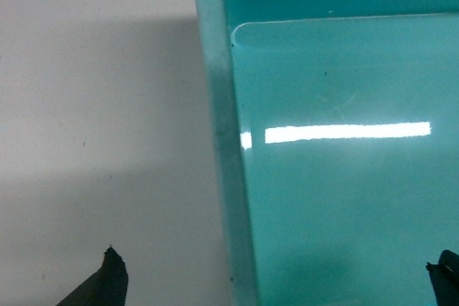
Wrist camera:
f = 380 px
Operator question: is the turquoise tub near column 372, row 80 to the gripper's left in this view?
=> no
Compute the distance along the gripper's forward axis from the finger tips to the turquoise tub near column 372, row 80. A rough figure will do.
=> About 0.09 m along the axis.
